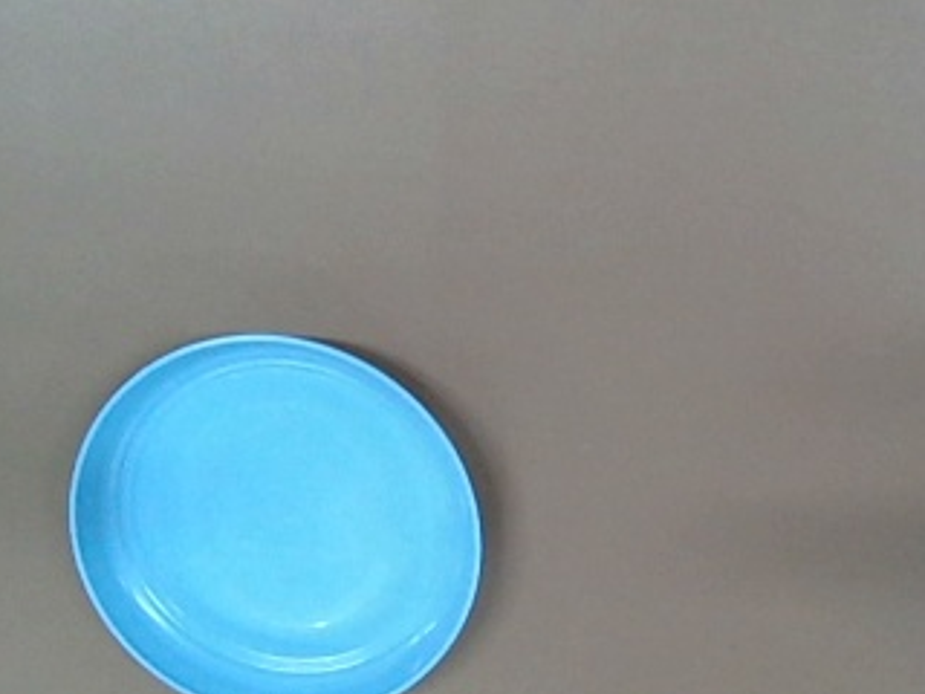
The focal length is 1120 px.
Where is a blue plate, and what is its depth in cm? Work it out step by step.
Position in the image: (273, 504)
Opposite edges: (129, 382), (421, 674)
Apparent span = √((421 - 129)² + (674 - 382)²) = 413 px
Real span ≈ 19.7 cm
Distance = focal length × real span / apparent span = 1120 × 19.7 / 413 = 53.4 cm
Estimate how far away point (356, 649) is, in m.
0.561
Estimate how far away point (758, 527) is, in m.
0.545
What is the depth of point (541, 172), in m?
0.507
